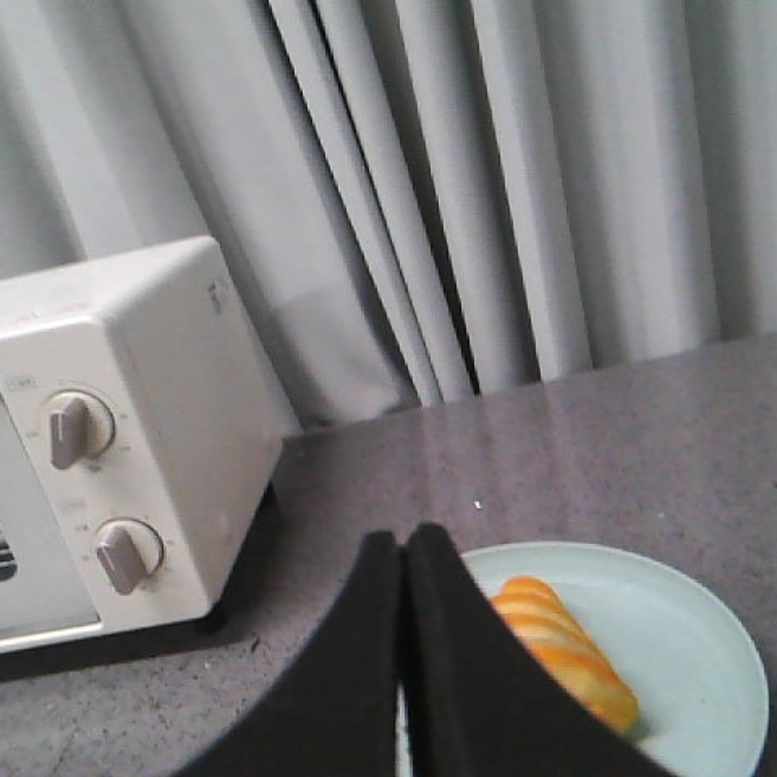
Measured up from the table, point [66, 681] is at 0 millimetres.
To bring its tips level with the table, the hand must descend 202 millimetres.
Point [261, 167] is 233 millimetres above the table.
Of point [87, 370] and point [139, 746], point [139, 746] is lower.
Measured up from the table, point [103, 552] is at 89 millimetres.
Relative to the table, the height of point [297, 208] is 194 millimetres.
